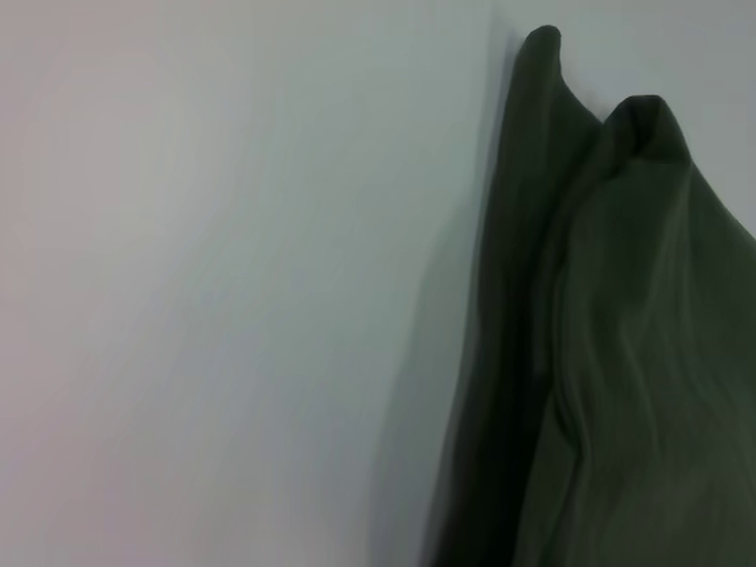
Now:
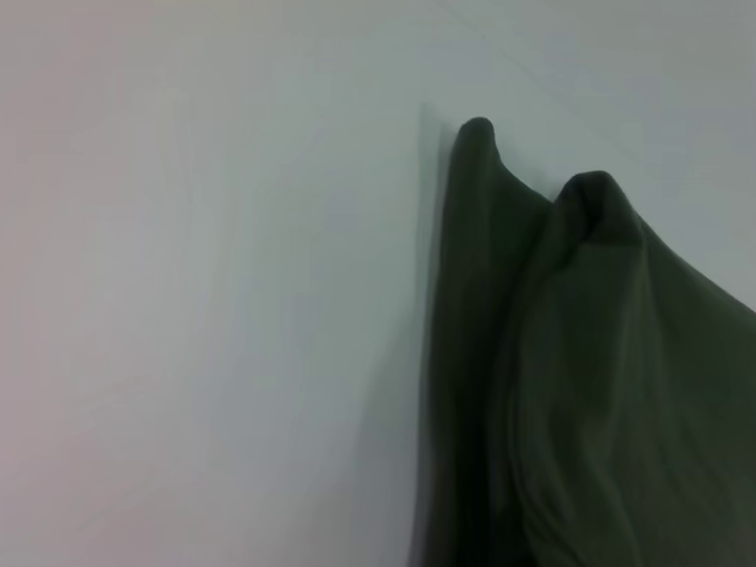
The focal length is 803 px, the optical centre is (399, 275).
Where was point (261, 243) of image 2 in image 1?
[344, 109]
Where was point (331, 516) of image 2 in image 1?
[387, 359]
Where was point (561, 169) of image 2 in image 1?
[611, 95]
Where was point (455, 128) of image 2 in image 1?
[523, 35]
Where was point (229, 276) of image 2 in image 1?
[315, 133]
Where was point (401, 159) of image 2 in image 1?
[470, 57]
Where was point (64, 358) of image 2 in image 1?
[175, 175]
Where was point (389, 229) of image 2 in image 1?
[454, 120]
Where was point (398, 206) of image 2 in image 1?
[464, 101]
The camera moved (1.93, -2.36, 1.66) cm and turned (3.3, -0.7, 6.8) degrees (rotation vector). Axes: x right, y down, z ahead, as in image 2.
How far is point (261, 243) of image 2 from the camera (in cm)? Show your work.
Same point in image 1: (344, 109)
Lens distortion: small
Without the rotation = (344, 109) rotated by (-3.3, 0.7, -6.8) degrees = (338, 164)
Disparity in y = 164 - 243 = -79 px
Pixels from centre = 164 - 275 = -111 px
Depth = (focal length * move down - pixels from centre * move ahead) / disparity = (803 * (-2.36) - (-111) * 1.66) / (-79) = (-1895.08 - (-184.26)) / (-79) = -1710.82 / (-79) = 21.7 cm
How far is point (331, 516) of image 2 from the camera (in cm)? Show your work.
Same point in image 1: (387, 359)
Lens distortion: small
Without the rotation = (387, 359) rotated by (-3.3, 0.7, -6.8) degrees = (410, 406)
Disparity in y = 406 - 516 = -110 px
Pixels from centre = 406 - 275 = 131 px
Depth = (focal length * move down - pixels from centre * move ahead) / disparity = (803 * (-2.36) - 131 * 1.66) / (-110) = (-1895.08 - 217.46) / (-110) = -2112.54 / (-110) = 19.2 cm
